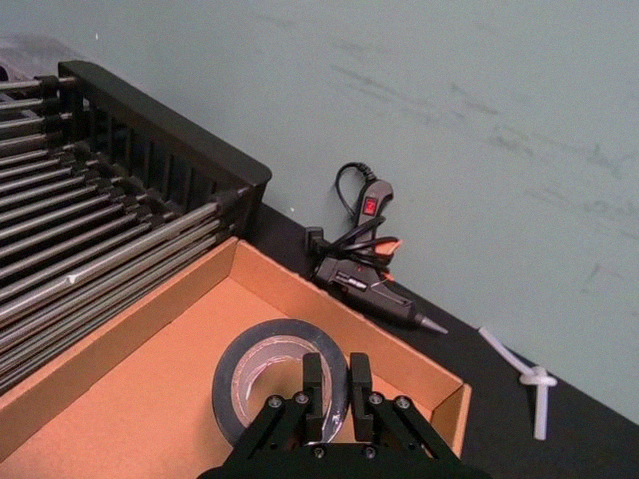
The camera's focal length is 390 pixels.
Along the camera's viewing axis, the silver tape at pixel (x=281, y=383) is 26cm out.
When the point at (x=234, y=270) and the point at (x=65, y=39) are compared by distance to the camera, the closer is the point at (x=234, y=270).
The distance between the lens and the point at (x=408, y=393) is 29cm.
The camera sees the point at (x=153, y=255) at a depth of 23cm.
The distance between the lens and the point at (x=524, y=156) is 29cm.
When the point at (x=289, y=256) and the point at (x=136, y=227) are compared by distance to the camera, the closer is the point at (x=136, y=227).
